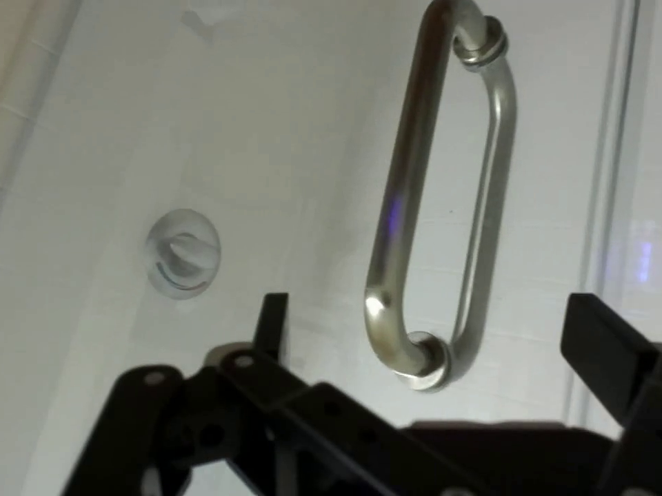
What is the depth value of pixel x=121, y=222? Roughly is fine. ~0.85 metres.
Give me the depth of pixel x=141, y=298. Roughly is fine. ~0.89 metres.
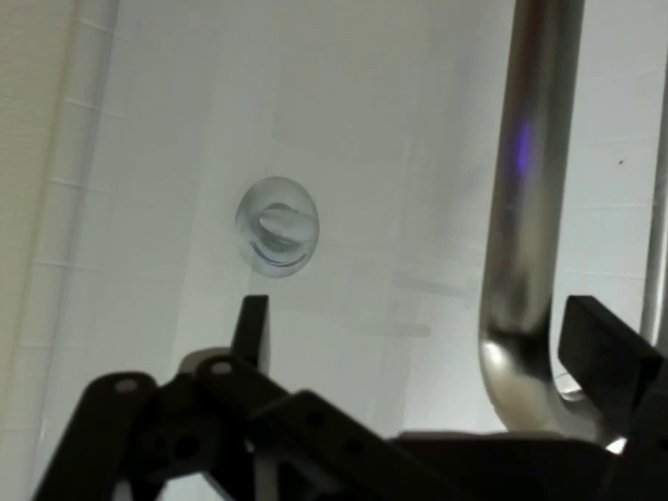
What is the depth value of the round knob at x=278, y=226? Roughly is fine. ~0.90 metres.
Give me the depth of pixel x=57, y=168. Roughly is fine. ~0.70 metres.
